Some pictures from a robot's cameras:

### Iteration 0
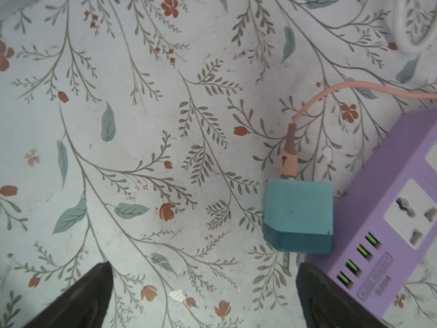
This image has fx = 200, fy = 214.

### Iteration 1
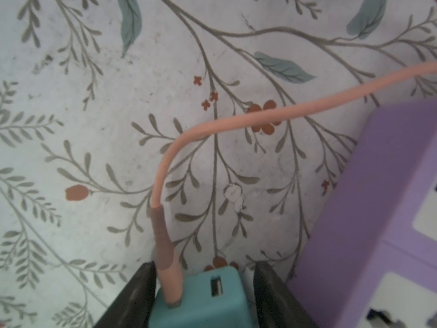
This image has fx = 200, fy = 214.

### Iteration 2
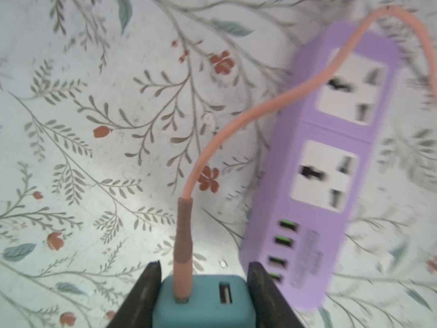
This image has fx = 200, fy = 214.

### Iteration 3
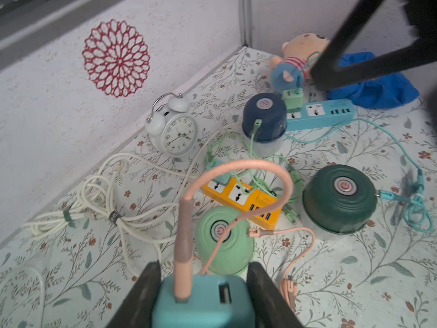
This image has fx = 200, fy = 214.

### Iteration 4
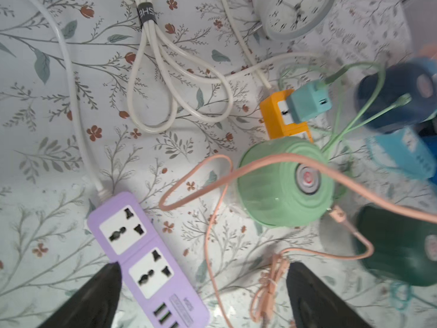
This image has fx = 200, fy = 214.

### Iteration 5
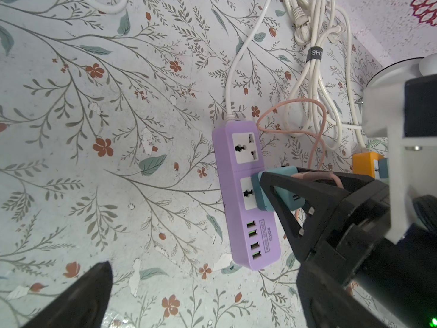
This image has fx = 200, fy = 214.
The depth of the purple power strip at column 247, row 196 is 0.221 metres.
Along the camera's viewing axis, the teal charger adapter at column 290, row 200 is 0.184 metres out.
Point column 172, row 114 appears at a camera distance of 0.228 metres.
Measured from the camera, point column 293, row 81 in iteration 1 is 0.092 metres away.
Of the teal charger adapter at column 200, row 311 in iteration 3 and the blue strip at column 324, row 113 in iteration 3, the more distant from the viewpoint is the blue strip.
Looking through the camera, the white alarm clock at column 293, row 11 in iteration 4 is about 0.277 metres away.
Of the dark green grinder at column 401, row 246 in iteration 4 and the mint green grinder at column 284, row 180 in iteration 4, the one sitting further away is the dark green grinder.
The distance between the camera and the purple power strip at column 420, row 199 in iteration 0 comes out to 0.138 metres.
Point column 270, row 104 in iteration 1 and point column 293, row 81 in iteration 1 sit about 0.014 metres from each other.
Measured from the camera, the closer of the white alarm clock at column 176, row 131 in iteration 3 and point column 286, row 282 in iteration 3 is point column 286, row 282 in iteration 3.
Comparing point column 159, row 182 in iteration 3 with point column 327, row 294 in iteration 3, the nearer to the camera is point column 327, row 294 in iteration 3.
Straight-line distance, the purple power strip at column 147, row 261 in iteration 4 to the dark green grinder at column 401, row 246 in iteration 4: 0.272 metres.
